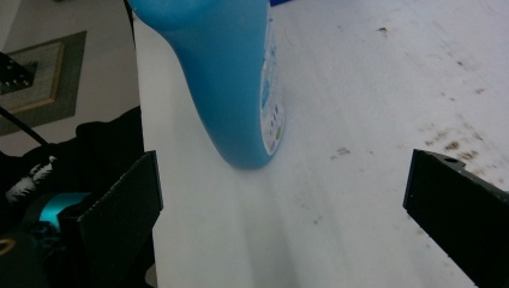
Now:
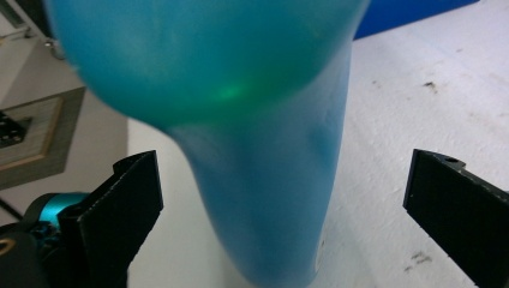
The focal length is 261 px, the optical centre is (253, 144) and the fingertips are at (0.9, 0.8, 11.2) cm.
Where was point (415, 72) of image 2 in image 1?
[374, 19]
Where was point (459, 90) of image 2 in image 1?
[404, 34]
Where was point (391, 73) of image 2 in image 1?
[354, 19]
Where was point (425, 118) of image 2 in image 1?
[372, 57]
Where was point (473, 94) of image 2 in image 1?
[414, 37]
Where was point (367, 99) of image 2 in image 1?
[330, 40]
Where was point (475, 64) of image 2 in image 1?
[424, 12]
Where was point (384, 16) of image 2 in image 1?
out of view
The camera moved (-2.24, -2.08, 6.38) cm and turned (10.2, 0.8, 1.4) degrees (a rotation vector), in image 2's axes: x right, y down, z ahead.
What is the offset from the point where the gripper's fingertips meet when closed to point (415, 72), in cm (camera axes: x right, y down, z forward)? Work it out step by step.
Same point in image 1: (374, 19)
Lens distortion: small
With the camera's turn undone = (374, 19) rotated by (-10.2, -0.8, -1.4) degrees = (360, 70)
Disparity in x = 360 - 415 = -55 px
Pixels from centre = 360 - 253 = 107 px
Depth = (focal length * move right - pixels from centre * move ahead) / disparity = (261 * (-2.24) - 107 * 6.38) / (-55) = (-584.64 - 682.66) / (-55) = -1267.3 / (-55) = 23.0 cm
Right of the camera ~ 14.4 cm
Down from the camera ~ -6.4 cm
Offset = (right, down, depth) - fingertips = (14.4, -6.4, 23.0) - (0.9, 0.8, 11.2) = (13.5, -7.2, 11.8) cm
Between the fingers? no
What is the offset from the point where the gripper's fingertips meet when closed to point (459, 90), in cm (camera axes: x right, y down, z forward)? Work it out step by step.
Same point in image 1: (404, 34)
Lens distortion: small
With the camera's turn undone = (404, 34) rotated by (-10.2, -0.8, -1.4) degrees = (389, 83)
Disparity in x = 389 - 459 = -70 px
Pixels from centre = 389 - 253 = 136 px
Depth = (focal length * move right - pixels from centre * move ahead) / disparity = (261 * (-2.24) - 136 * 6.38) / (-70) = (-584.64 - 867.68) / (-70) = -1452.32 / (-70) = 20.7 cm
Right of the camera ~ 16.5 cm
Down from the camera ~ -4.3 cm
Offset = (right, down, depth) - fingertips = (16.5, -4.3, 20.7) - (0.9, 0.8, 11.2) = (15.6, -5.1, 9.5) cm
Between the fingers? no
